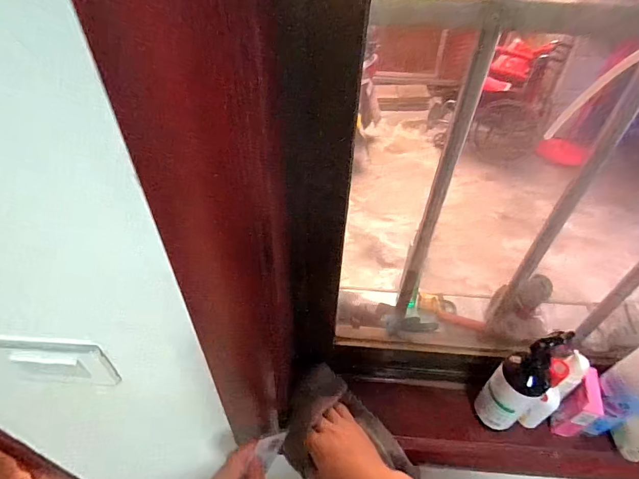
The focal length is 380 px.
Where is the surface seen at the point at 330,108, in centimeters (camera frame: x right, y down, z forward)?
(0.9, -10.1, 28.9)

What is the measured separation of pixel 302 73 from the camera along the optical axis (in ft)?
0.86

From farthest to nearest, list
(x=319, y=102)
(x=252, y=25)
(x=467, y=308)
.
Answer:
(x=467, y=308) > (x=319, y=102) > (x=252, y=25)

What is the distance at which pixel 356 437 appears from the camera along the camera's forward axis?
49.3 centimetres

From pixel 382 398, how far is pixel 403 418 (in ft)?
0.15

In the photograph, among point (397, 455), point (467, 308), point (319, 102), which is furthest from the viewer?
point (467, 308)

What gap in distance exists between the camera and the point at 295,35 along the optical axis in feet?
0.80

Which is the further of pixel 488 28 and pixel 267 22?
pixel 488 28

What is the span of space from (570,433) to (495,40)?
53.4 cm

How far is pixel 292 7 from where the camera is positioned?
0.23 m

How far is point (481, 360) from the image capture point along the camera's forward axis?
1.708ft

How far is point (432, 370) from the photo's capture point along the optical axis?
0.58m

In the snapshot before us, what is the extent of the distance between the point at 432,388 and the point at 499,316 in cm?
15.5

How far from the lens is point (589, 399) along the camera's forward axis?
18.90 inches

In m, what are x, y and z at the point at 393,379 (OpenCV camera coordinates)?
(0.122, 0.233, 0.627)

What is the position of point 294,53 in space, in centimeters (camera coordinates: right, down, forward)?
(-1.6, -12.4, 25.1)

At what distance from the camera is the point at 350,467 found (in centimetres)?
45.9

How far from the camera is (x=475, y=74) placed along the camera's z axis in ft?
1.08

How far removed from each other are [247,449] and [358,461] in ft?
0.46

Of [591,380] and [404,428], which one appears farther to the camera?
[404,428]

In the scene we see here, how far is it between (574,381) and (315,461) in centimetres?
35.0

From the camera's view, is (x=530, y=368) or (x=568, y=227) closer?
(x=530, y=368)

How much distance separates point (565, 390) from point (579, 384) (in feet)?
0.07
